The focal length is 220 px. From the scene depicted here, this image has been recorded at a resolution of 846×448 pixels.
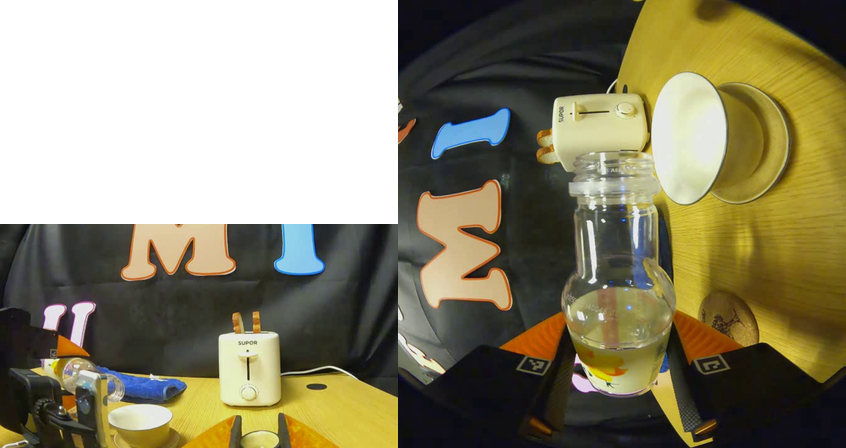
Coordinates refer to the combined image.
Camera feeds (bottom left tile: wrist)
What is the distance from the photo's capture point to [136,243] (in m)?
0.696

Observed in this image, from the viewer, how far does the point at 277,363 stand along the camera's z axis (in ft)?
1.368

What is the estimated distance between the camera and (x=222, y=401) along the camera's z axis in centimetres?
48.9

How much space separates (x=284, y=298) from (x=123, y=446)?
627mm

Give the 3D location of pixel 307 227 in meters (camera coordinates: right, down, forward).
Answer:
(0.349, -0.431, 0.584)

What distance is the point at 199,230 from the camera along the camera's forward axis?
0.657 metres

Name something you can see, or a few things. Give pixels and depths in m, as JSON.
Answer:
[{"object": "toaster", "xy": [250, 368], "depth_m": 0.420}, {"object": "teacup lid", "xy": [260, 442], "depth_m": 0.118}]

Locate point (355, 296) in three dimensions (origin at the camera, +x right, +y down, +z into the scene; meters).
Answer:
(0.490, -0.143, 0.539)

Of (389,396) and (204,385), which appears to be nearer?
(389,396)

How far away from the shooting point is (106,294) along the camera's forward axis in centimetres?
73.9

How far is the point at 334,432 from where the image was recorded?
0.842ft

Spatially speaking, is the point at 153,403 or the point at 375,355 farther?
the point at 375,355

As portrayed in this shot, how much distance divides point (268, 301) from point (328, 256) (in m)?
0.278

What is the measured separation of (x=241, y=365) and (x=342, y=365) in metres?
0.420

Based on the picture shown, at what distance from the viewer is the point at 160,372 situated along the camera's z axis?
2.545 feet

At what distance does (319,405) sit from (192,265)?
59.2 cm

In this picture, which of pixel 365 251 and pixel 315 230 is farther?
pixel 315 230

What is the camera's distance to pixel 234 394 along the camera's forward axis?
43.7cm
